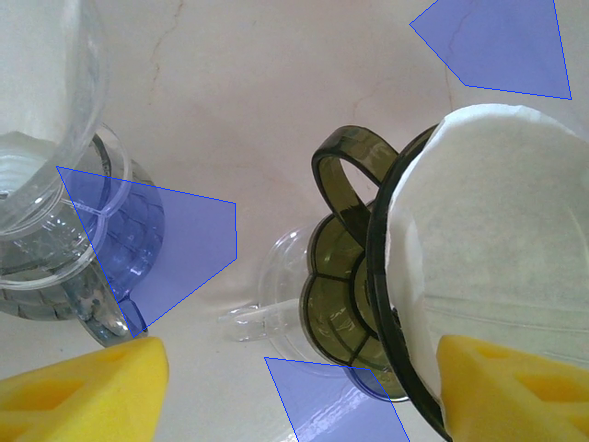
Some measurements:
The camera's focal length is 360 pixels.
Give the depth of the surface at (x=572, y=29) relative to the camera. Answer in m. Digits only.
0.434

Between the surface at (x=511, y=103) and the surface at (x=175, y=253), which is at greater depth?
surface at (x=511, y=103)

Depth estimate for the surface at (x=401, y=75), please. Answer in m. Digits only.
0.341

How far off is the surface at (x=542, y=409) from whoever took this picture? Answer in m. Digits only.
0.058

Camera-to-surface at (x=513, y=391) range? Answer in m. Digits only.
0.064

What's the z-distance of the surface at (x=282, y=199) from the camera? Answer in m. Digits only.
0.277

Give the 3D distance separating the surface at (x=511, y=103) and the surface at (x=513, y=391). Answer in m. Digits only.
0.393

